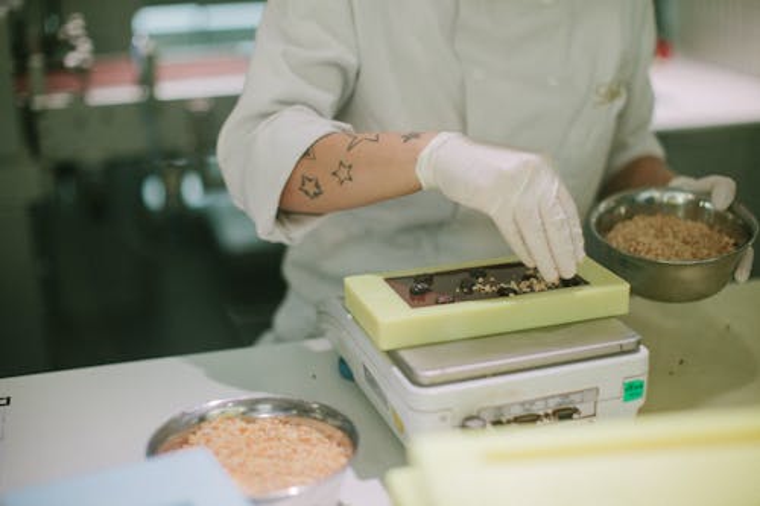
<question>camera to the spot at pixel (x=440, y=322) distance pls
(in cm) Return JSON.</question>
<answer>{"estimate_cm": 116.0}</answer>
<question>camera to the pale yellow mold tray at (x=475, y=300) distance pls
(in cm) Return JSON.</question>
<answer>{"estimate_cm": 119.1}</answer>
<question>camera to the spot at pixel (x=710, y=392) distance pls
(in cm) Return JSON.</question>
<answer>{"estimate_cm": 129.5}</answer>
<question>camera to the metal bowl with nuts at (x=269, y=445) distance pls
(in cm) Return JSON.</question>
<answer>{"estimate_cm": 111.9}</answer>
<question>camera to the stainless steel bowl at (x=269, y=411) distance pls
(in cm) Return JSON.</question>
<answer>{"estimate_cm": 116.0}</answer>
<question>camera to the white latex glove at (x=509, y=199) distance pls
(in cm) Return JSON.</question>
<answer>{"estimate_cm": 121.9}</answer>
